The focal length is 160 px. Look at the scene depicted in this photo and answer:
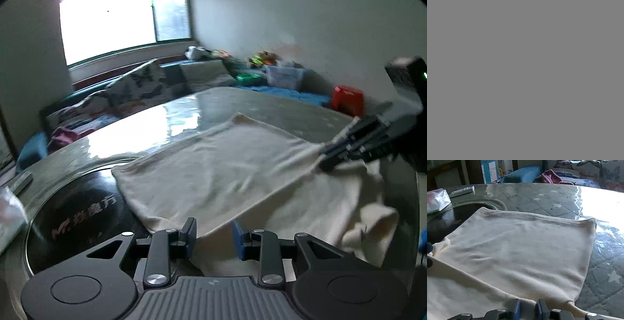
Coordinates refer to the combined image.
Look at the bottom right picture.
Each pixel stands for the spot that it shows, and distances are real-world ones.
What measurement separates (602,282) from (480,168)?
8.889ft

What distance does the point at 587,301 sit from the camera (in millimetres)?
171

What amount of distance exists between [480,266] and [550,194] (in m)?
0.341

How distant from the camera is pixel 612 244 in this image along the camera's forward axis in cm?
25.6

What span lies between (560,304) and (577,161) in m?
1.796

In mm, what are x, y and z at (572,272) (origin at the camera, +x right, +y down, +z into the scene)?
(61, 41, 202)

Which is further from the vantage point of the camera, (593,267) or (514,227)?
(514,227)

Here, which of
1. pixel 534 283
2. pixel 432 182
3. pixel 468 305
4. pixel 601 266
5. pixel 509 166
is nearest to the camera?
pixel 468 305

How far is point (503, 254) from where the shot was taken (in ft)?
0.820

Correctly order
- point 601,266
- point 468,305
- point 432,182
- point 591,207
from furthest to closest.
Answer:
point 432,182 > point 591,207 > point 601,266 > point 468,305

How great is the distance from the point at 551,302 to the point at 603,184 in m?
1.743

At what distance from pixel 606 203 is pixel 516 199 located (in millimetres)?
260

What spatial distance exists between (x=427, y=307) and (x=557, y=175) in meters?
1.729

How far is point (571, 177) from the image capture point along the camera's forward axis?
1.598 m

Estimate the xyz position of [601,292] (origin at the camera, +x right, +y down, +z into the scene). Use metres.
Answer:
(0.095, 0.063, 0.179)

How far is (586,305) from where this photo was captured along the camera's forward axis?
166mm

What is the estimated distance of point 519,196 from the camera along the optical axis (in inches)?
19.19

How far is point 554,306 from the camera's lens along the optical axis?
140 mm

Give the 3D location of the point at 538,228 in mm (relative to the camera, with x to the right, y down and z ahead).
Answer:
(25, -21, 304)

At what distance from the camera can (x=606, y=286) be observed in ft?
0.607

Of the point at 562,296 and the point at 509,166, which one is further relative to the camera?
the point at 509,166

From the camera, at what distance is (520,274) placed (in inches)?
8.28

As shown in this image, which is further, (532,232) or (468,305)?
(532,232)
